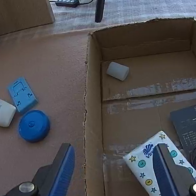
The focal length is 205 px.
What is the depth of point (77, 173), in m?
0.24
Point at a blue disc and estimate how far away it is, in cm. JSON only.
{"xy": [34, 126], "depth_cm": 27.9}
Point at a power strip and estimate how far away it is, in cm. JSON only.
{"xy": [67, 2], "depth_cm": 46.8}
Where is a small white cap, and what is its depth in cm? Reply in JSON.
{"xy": [117, 70], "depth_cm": 30.5}
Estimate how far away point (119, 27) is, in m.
0.29
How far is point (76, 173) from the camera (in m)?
0.24
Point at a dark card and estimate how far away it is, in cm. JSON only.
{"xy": [195, 124], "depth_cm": 24.5}
